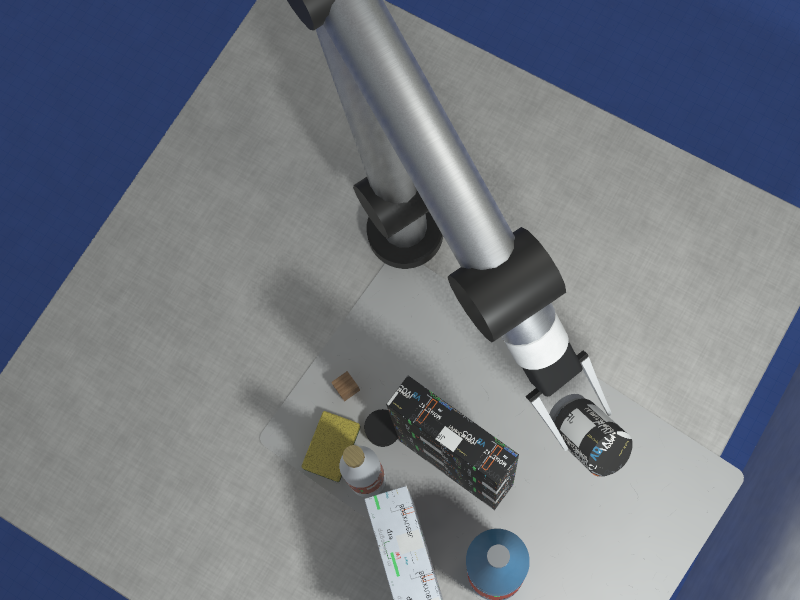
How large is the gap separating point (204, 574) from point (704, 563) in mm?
1015

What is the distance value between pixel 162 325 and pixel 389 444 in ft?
1.43

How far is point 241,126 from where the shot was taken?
2.16 metres

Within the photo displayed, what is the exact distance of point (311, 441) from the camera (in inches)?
77.48

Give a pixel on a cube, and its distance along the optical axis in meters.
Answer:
(345,386), 1.981 meters

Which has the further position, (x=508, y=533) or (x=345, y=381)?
(x=345, y=381)

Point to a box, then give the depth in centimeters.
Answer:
[452, 442], 167.4 centimeters

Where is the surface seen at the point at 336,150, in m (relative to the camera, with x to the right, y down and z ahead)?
(-0.111, -0.260, 2.136)

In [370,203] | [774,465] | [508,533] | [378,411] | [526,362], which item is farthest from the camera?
[774,465]

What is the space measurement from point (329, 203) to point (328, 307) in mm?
186

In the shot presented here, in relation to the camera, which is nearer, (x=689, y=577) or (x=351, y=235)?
(x=351, y=235)

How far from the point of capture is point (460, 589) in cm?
191.3

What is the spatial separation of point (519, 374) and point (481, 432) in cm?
34.2

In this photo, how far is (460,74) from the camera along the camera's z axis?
7.093 ft

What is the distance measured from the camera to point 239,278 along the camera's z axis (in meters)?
2.08

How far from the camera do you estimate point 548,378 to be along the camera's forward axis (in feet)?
5.12

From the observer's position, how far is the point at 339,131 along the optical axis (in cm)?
214.6

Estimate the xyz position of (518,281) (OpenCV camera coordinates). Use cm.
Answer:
(13.9, -2.2, 143.7)

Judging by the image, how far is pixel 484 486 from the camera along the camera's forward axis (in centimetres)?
176.3
